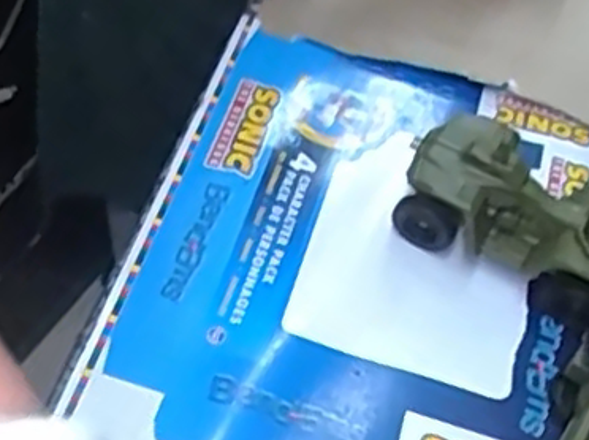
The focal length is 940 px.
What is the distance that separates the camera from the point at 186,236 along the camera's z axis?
648 mm

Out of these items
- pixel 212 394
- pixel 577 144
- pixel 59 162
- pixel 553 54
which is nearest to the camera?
pixel 212 394

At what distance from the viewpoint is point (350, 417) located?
0.58m

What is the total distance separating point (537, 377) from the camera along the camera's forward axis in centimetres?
61.4

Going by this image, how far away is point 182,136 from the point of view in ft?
2.28

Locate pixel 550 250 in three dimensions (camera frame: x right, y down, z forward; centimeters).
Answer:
(16.5, 2.0, 61.2)

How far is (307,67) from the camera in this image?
2.448 feet

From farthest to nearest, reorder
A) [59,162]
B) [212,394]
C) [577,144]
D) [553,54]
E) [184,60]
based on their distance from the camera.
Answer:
[59,162] > [184,60] > [553,54] > [577,144] > [212,394]

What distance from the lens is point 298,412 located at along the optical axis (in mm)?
584

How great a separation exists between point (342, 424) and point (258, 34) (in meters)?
0.33

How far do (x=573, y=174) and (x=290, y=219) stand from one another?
218 mm

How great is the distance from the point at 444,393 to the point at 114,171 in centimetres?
52.8

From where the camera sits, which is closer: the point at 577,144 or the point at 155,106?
the point at 577,144

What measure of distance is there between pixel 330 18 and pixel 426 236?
229 mm

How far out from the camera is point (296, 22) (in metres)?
0.78

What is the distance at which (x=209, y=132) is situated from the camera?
2.288 feet

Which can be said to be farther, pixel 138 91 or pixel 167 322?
pixel 138 91

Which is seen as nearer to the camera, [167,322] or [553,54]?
[167,322]

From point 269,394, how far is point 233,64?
0.907 ft

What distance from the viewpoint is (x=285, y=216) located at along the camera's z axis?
66.5 cm

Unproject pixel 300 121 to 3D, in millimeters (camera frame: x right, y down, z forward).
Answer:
(4, -75, 712)

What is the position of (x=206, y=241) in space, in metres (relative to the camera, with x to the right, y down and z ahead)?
(-0.060, 0.015, 0.647)

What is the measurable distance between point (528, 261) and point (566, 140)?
0.471 feet
